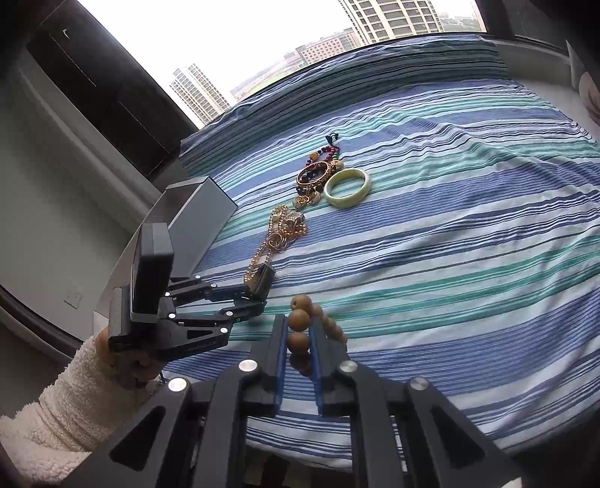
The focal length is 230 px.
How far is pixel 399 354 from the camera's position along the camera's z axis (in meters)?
0.19

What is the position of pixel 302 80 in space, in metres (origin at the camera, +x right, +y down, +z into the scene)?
(0.016, -0.510, 0.512)

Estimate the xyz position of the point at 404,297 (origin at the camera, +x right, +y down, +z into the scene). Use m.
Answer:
(0.108, 0.038, 0.213)

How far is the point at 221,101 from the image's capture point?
75.6cm

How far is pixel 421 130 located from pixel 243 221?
39.0 cm

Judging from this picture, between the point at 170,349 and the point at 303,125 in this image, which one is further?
the point at 303,125

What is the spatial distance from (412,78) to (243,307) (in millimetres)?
683

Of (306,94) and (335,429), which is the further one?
(306,94)

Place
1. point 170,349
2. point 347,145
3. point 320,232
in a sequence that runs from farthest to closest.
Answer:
point 347,145 → point 320,232 → point 170,349

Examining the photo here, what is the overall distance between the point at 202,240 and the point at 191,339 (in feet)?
0.97

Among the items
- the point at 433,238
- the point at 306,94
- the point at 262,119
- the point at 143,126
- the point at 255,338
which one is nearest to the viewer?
the point at 433,238

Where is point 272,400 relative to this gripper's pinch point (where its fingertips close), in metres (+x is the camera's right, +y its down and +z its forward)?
(-0.009, 0.009, -0.064)

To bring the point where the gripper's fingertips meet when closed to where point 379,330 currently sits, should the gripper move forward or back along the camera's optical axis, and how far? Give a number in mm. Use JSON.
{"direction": "forward", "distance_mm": 80}

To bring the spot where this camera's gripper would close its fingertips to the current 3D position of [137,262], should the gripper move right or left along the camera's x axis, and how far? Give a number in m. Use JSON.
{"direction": "left", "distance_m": 0.126}

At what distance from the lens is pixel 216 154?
72.8 centimetres

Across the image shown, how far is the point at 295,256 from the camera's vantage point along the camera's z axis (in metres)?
0.32

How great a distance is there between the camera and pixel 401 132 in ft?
1.15

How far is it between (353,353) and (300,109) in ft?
2.12

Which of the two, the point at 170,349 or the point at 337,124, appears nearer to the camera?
the point at 170,349

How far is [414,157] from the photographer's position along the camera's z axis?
0.993 feet

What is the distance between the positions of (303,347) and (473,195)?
27.0 centimetres

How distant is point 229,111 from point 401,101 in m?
0.54

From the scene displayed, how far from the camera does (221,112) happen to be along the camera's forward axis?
0.78 meters

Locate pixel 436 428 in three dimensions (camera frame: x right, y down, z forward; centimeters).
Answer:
(3.8, 4.6, 4.1)

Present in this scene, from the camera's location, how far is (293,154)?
0.50 meters

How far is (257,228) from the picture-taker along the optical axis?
0.41 m

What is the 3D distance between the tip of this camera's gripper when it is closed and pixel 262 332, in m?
0.16
